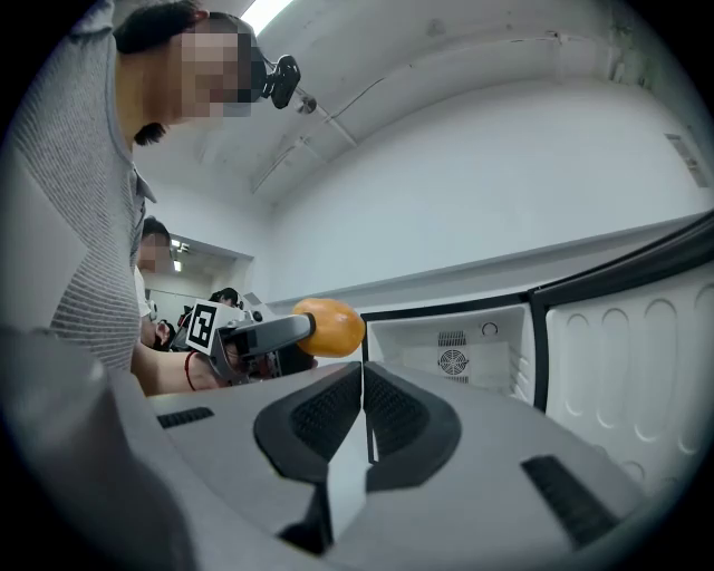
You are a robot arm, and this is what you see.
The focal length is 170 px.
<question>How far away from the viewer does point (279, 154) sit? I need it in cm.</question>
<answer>175.4 cm</answer>
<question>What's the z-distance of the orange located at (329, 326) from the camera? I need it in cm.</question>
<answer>17.2 cm</answer>
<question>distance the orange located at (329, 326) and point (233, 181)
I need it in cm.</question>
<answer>310.3 cm</answer>
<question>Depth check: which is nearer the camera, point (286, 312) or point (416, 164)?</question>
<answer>point (416, 164)</answer>
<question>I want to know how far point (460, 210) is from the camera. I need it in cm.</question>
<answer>90.5 cm</answer>
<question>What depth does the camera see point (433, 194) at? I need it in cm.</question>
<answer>102.3 cm</answer>
